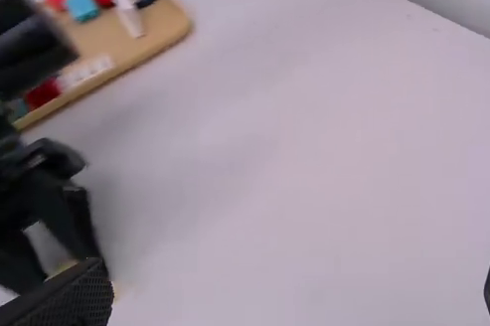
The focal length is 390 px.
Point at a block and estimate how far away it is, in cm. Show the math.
Pixel: (81, 8)
Endpoints: (70, 13), (94, 1)
Apparent size = sqrt((94 - 70)**2 + (13 - 1)**2) = 27 px
Actual size ~ 3.6 cm
Distance from the camera = focal length * actual size / apparent size = 390 * 3.6 / 27 = 52.0 cm
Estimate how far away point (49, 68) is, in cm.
26.8
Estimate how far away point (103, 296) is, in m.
0.092
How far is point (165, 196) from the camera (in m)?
0.326
